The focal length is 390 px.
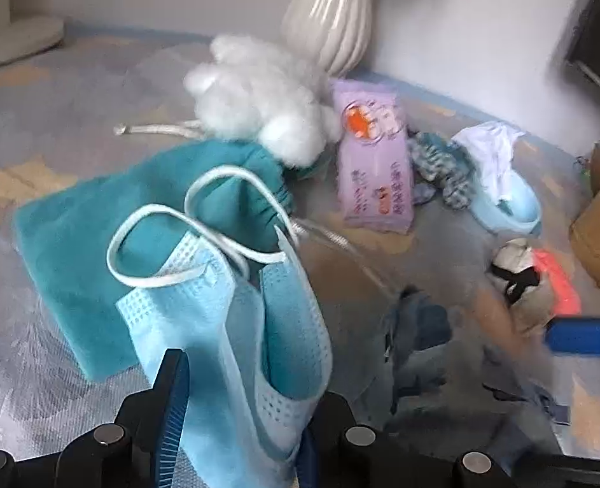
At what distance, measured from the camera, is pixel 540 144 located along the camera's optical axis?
1.873 feet

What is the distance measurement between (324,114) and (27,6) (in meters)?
0.41

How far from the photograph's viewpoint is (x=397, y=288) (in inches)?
7.63

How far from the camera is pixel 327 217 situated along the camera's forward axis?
21.5 centimetres

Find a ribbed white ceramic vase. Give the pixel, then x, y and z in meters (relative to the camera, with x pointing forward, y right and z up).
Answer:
[332, 7], at (0.317, 0.038, 0.217)

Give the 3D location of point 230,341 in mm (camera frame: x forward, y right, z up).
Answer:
(99, -18, -26)

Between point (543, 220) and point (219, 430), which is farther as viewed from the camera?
point (543, 220)

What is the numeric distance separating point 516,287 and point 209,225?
17.6 centimetres

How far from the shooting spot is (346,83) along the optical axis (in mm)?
224

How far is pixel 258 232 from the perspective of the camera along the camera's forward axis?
16.2 centimetres

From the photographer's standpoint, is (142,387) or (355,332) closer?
(142,387)

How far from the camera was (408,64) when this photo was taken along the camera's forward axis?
488mm

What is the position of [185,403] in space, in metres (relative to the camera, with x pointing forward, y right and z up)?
(0.098, -0.030, -0.044)

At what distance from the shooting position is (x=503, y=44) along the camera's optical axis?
47.7 centimetres

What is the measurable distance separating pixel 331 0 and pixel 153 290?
319mm

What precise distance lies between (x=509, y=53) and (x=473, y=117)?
139 millimetres

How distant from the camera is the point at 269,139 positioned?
6.72 inches

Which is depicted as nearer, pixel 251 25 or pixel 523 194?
pixel 523 194
